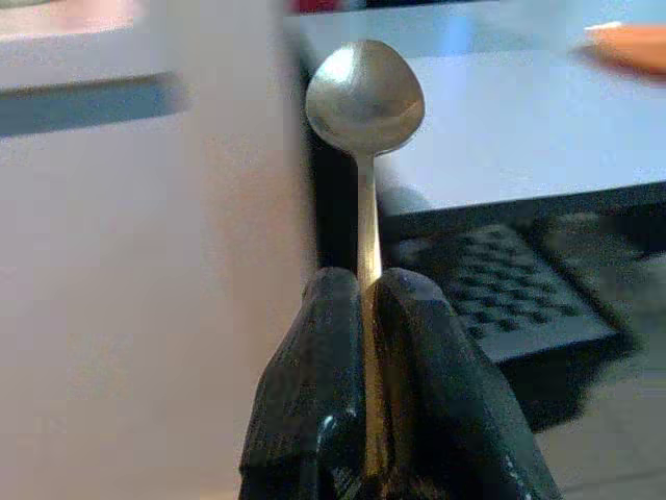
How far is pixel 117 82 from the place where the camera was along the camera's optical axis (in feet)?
1.11

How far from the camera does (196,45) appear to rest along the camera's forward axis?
330mm

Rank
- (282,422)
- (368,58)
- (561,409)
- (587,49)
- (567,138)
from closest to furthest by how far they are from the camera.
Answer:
(282,422) < (368,58) < (567,138) < (587,49) < (561,409)

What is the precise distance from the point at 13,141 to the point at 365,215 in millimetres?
383

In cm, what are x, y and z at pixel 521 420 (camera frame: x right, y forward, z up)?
(2.7, 6.2, -2.5)

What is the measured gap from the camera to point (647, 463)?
0.81m

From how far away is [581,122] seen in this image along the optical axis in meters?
0.35

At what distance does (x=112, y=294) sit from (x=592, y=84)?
0.57 m

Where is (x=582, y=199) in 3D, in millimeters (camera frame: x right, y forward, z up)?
(156, 268, 33)

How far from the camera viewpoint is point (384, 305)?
0.288ft

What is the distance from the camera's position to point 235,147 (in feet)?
1.30

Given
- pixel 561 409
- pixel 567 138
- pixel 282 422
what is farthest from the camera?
pixel 561 409

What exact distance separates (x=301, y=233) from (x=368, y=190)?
0.34 m

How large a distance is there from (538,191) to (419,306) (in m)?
0.23

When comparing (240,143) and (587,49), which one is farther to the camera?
(587,49)

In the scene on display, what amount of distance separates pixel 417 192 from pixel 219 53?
7.87 inches

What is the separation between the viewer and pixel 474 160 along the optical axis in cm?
30.9

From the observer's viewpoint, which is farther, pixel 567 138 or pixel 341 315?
pixel 567 138

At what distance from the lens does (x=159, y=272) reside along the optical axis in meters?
0.48

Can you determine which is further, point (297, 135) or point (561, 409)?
point (561, 409)

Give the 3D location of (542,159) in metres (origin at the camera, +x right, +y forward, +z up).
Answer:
(0.147, 0.301, 0.065)

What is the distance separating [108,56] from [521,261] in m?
0.83

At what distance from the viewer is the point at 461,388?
6.0 centimetres
